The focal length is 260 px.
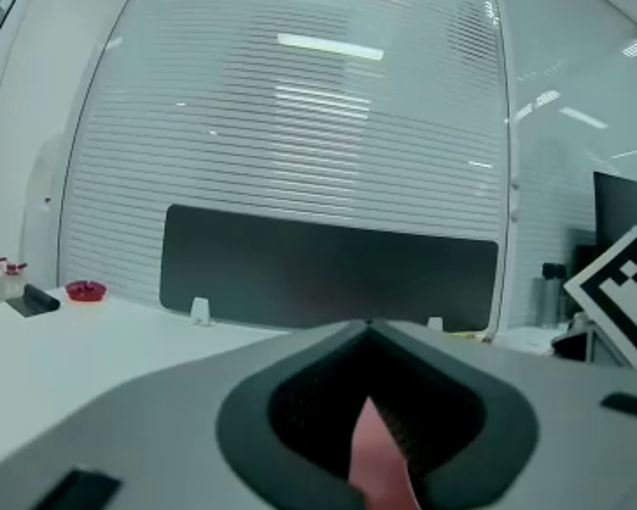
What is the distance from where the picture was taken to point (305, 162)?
1.954 ft

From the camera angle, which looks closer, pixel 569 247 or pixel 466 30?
pixel 466 30

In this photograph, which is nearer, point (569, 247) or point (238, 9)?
point (238, 9)

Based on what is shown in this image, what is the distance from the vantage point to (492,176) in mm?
602

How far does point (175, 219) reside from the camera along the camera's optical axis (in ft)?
1.88

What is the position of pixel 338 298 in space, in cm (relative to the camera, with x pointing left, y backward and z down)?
(-4.4, -59.8, 9.9)

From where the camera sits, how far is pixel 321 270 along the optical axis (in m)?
0.59

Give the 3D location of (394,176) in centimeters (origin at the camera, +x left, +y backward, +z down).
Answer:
(-18.5, -60.1, -19.0)

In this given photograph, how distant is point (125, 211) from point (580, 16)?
191.2 centimetres

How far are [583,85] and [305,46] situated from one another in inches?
41.99

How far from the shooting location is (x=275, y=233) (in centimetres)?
57.7

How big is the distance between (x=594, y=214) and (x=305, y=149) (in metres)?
1.00

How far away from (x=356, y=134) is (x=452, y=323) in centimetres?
53.1

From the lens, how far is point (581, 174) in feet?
1.96

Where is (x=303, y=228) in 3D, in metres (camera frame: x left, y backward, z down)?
(0.033, -0.576, -0.056)

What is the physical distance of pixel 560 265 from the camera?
55.9cm

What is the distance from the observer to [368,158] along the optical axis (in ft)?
1.96

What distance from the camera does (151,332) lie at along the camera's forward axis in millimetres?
506

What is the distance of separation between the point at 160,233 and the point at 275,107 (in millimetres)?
414

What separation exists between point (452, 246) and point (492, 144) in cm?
33.2
